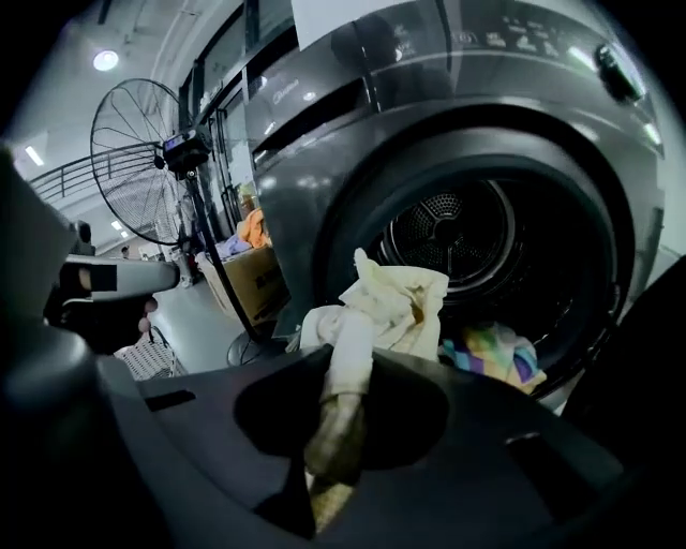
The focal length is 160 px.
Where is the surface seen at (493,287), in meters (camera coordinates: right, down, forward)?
(0.556, 0.070, 0.489)

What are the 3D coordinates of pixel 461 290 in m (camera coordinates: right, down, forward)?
(0.453, 0.081, 0.560)

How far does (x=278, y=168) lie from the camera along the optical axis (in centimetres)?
17.5

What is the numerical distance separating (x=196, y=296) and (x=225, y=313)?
45.95 inches

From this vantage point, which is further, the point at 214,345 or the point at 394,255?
the point at 214,345

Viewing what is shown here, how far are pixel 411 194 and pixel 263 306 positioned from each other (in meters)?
1.163

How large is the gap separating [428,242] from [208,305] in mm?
2080

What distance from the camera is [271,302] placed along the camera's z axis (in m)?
1.109

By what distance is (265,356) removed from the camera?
0.688 m

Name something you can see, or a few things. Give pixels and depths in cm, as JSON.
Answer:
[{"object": "drum", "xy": [461, 231], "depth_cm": 50.7}]

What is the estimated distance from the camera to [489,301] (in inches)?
19.72

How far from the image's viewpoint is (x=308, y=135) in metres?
0.136

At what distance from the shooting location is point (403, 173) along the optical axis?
0.416 ft

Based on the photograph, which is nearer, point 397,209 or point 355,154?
point 355,154

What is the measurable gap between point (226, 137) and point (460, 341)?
9.701 ft

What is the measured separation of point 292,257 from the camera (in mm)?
236

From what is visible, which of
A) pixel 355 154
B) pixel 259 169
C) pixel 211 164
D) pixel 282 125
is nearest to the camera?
pixel 355 154

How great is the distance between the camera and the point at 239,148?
1501 mm
